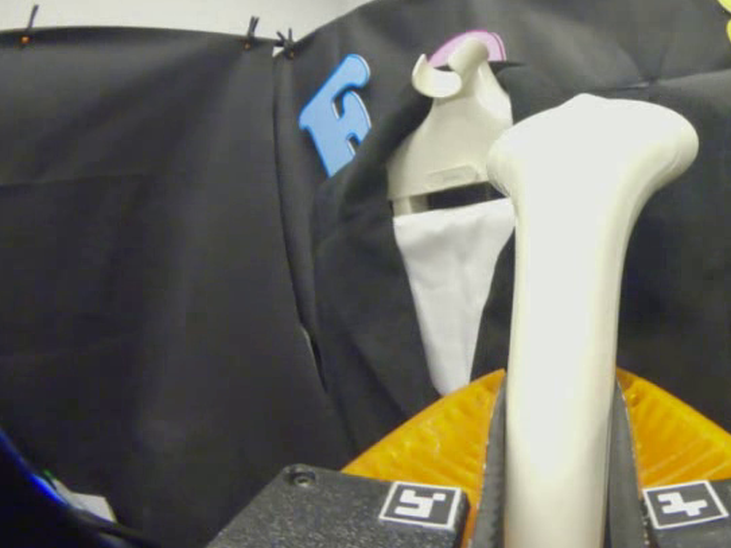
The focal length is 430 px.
### distance from camera to the white shirt near x=451, y=282? In centimetres, please. Format: JSON
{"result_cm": 30.2}

### distance from camera to the black jacket near x=693, y=303? In centimetres, please. Format: JSON
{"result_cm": 19.4}

### distance from camera to the white mannequin torso near x=454, y=127? In centimetres, please. Format: JSON
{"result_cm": 30.1}

### distance from camera to the white garment steamer near x=572, y=303? In centimetres, please. Format: JSON
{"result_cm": 11.1}

### distance from camera to point x=283, y=412? In centimetres, please. Format: JSON
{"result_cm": 104.3}

### distance from camera to point x=551, y=216? In centimetres, please. Format: JSON
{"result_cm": 12.3}

### Who's farther from the camera here, point x=334, y=268 or point x=517, y=16? Format: JSON
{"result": "point x=517, y=16"}

